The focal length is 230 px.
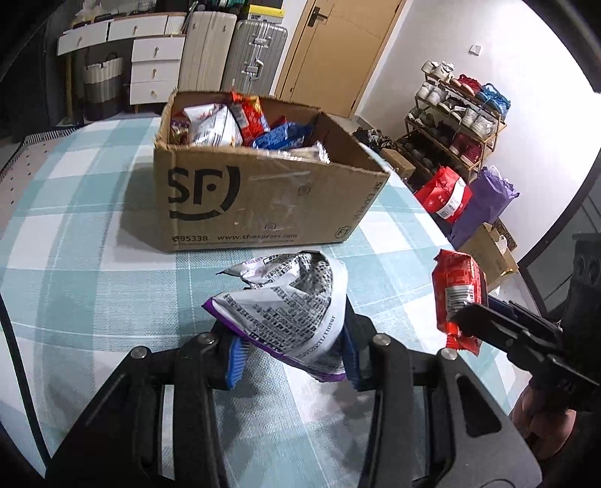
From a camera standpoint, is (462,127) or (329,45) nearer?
(462,127)

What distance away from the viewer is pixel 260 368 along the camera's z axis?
19.6 cm

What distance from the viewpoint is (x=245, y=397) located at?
173 mm

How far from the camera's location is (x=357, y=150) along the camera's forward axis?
27.1 centimetres

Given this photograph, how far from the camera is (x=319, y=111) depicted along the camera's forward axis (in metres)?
0.32

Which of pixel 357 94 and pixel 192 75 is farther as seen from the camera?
pixel 357 94

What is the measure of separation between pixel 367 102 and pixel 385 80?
0.40 metres

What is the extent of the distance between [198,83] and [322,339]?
6.229ft

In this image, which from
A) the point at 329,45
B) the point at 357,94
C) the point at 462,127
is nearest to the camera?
the point at 462,127

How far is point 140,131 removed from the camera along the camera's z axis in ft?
1.16

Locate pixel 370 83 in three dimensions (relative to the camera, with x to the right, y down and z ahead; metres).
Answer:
(0.914, -1.860, 2.224)

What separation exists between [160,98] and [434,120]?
2.38 m

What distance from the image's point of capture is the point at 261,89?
157.0cm

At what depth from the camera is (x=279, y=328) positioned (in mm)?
94

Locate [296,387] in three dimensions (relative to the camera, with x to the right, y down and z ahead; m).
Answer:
(0.002, 0.145, 0.192)

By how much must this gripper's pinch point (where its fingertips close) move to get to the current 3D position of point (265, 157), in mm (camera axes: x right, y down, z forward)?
(-22, -98, 44)

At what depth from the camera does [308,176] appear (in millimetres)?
202

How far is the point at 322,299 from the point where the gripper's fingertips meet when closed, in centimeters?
3.7

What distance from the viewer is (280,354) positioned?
0.314 feet

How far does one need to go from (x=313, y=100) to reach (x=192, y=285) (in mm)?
2617

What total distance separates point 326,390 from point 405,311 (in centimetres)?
17.3

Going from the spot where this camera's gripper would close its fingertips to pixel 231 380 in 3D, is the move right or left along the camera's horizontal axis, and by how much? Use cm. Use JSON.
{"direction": "left", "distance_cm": 2.2}

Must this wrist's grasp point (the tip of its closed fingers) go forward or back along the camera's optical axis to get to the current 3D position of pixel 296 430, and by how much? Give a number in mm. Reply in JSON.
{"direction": "forward", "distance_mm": 33}

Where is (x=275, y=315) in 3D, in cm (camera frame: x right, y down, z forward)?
(-0.8, 3.2, 9.4)

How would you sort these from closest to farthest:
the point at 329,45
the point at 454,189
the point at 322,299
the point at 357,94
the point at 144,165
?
1. the point at 322,299
2. the point at 144,165
3. the point at 454,189
4. the point at 329,45
5. the point at 357,94

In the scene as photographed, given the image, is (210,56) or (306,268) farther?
(210,56)

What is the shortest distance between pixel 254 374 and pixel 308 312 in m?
0.14
